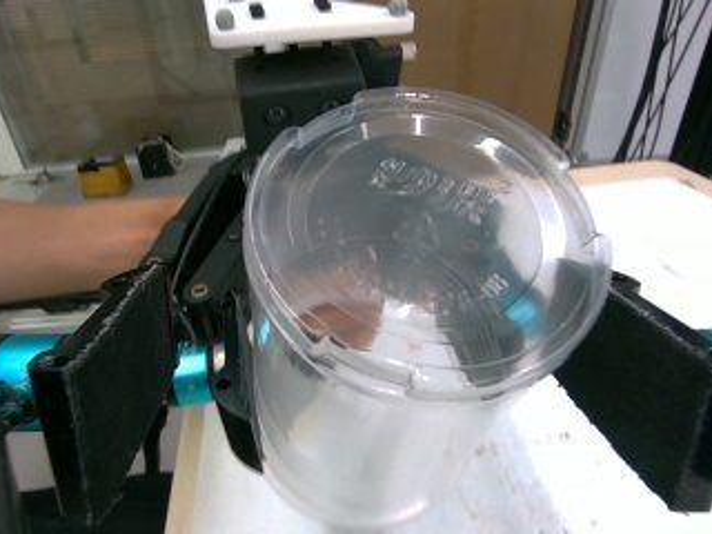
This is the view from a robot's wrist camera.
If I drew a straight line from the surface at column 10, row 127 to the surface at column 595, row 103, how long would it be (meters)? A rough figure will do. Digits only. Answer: 2.6
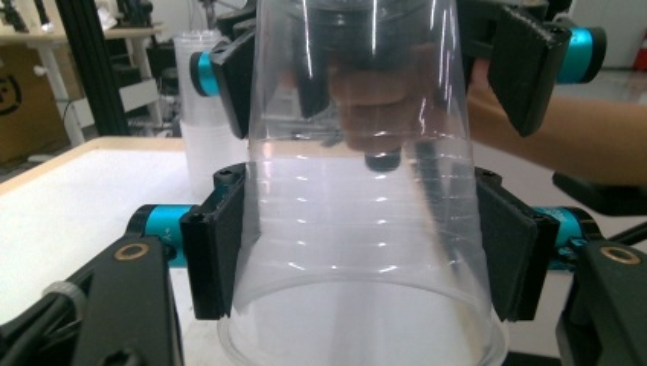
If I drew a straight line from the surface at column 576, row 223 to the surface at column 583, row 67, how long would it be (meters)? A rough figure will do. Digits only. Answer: 0.1
